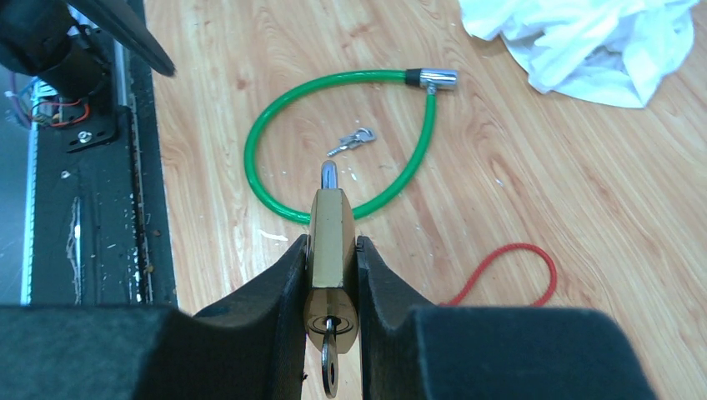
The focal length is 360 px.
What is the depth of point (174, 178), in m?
0.416
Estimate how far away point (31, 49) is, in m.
0.372
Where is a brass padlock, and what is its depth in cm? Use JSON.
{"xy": [328, 224], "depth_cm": 11.4}
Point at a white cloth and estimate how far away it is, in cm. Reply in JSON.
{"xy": [597, 49], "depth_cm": 37.1}
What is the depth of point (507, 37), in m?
0.412
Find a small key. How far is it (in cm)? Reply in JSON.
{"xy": [362, 137], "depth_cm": 40.2}
